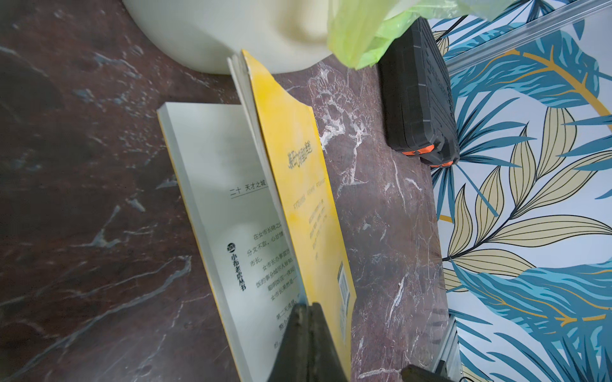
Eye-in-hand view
Q: For this photo, is the spot at (139, 200) or the spot at (547, 244) closer to the camera? Return JSON.
A: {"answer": "spot at (139, 200)"}
Q: Could you estimate how far the spot at (96, 128) is from the camera, in meters? Return JSON.
A: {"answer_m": 0.112}
Q: Which sits further from the lens, the spot at (178, 186) or the spot at (456, 301)? Return JSON.
A: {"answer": "spot at (456, 301)"}
Q: Distance from camera to the spot at (499, 306) minus distance to the spot at (416, 218): what is it, in meters? Return JSON.
A: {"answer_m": 0.102}
